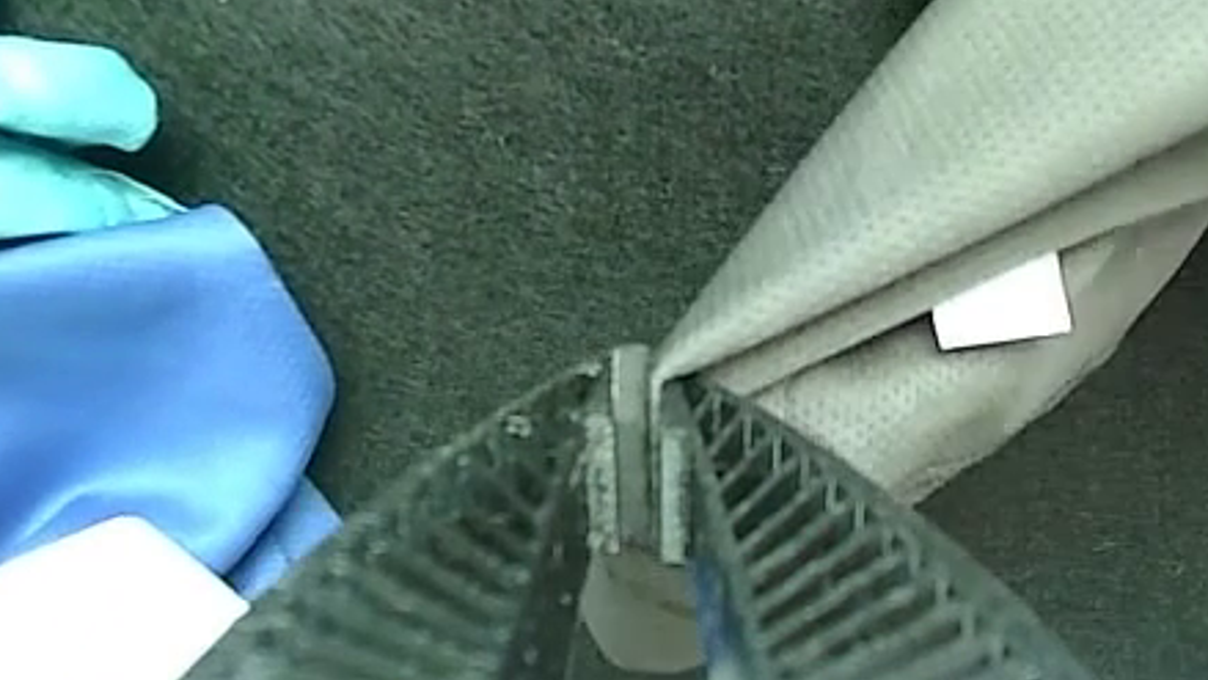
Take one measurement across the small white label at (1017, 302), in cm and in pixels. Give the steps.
Real size ≈ 1.7 cm
Opposite edges: (931, 322), (1065, 292)
Apparent size = √((1065 - 931)² + (322 - 292)²) = 137 px
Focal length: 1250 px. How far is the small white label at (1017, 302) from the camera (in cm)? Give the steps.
Depth = focal length · real size / apparent size = 1250 · 1.7 / 137 = 15.5 cm
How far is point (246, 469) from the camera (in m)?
0.184
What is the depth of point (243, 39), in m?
0.196
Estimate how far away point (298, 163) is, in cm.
20.0
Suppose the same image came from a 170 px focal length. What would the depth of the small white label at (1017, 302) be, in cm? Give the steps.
Depth = focal length · real size / apparent size = 170 · 1.7 / 137 = 2.1 cm
